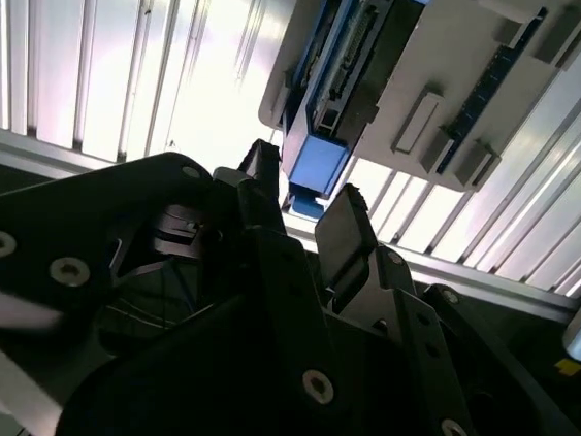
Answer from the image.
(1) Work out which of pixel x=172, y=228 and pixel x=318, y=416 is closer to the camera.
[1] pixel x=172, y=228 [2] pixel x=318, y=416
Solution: [2] pixel x=318, y=416
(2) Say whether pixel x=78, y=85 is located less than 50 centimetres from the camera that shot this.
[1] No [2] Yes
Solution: [2] Yes
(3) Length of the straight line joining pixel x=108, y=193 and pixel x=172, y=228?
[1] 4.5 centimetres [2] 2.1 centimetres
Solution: [2] 2.1 centimetres
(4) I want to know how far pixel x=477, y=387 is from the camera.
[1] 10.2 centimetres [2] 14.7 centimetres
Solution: [1] 10.2 centimetres
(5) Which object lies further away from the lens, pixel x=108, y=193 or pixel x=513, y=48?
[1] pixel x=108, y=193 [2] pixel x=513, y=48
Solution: [2] pixel x=513, y=48
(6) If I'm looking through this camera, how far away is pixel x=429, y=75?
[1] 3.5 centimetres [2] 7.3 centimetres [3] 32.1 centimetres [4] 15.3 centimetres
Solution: [3] 32.1 centimetres
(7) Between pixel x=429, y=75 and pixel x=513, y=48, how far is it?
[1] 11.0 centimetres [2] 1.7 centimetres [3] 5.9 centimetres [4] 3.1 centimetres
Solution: [3] 5.9 centimetres
